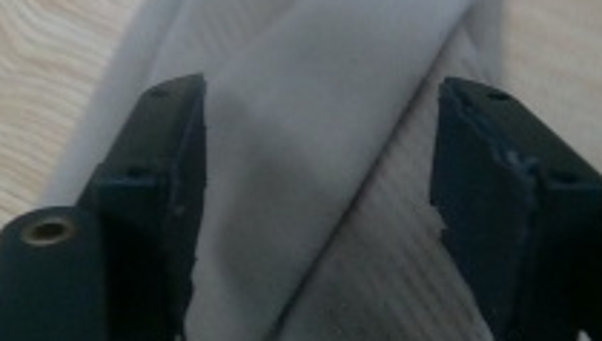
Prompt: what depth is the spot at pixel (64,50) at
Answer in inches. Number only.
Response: 5.8

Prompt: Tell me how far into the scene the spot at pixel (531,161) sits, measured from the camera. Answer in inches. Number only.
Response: 3.0

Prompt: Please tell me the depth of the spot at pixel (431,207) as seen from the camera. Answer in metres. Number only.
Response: 0.100

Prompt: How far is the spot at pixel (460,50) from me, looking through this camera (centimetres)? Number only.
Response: 11.3

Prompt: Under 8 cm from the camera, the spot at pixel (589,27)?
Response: No.

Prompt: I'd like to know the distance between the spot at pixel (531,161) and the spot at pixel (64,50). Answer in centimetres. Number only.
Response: 11.5

